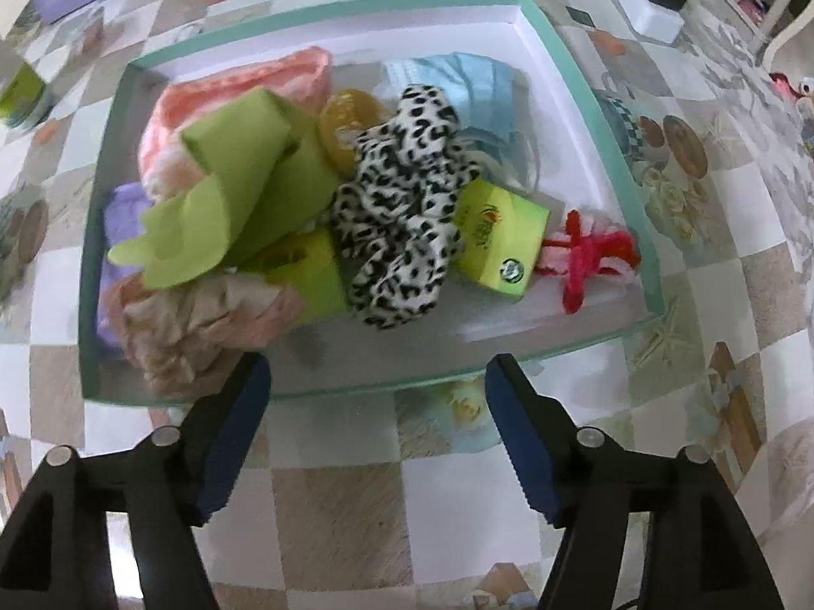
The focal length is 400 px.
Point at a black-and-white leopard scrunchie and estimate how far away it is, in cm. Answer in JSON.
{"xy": [390, 216], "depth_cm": 15.3}
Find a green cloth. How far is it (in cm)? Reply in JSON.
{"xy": [257, 149], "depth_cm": 13.0}
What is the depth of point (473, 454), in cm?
16.1
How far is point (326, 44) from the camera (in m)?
0.242
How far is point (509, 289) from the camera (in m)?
0.161
